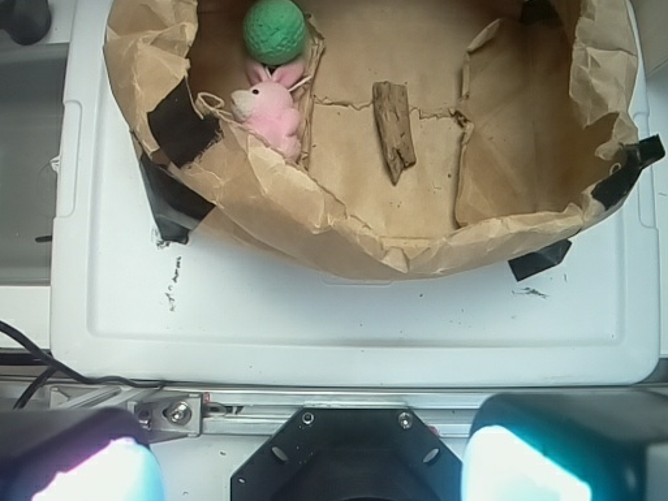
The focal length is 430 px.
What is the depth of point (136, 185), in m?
0.287
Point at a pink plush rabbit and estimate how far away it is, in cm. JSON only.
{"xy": [271, 112], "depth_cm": 25.0}
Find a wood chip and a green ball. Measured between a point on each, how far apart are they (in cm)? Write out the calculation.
Wood chip: at (393, 128), depth ≈ 27.2 cm
Green ball: at (276, 27), depth ≈ 25.0 cm
Difference across the image ≈ 9.1 cm
Depth difference = 27.2 - 25.0 = 2.2 cm
Distance = √(difference across the image² + depth difference²) = √(9.1² + 2.2²) = 9.4 cm
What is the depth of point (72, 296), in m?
0.280
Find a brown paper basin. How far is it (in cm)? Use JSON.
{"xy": [330, 232], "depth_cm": 15.5}
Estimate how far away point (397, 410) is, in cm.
26.3
